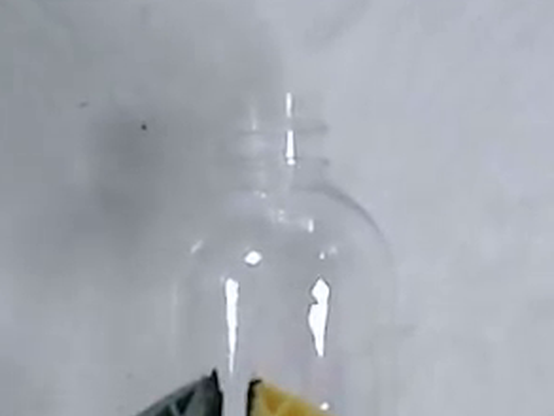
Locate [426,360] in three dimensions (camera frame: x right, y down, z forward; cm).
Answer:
(3.2, 3.2, 17.8)

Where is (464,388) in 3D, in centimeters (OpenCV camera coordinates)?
(4.0, 3.8, 17.8)

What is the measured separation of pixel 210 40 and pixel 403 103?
43mm

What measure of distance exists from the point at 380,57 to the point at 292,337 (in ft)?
0.206

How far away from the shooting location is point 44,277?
17.5 centimetres

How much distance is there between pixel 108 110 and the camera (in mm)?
180

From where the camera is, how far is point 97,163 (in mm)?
178

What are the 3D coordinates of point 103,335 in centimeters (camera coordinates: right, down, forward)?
(-3.6, 2.6, 17.4)

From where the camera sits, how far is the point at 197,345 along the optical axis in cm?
17.5

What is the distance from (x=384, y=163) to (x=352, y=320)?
3.4 centimetres

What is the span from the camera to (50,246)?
175mm

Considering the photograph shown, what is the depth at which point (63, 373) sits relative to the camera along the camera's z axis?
172 millimetres

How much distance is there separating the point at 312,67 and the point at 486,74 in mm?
38

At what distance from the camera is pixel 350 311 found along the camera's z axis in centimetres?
17.8

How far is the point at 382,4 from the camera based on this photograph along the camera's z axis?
0.187m

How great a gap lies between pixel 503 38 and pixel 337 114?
0.040 meters

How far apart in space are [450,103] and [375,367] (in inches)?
2.33

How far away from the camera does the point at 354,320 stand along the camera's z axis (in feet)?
0.584
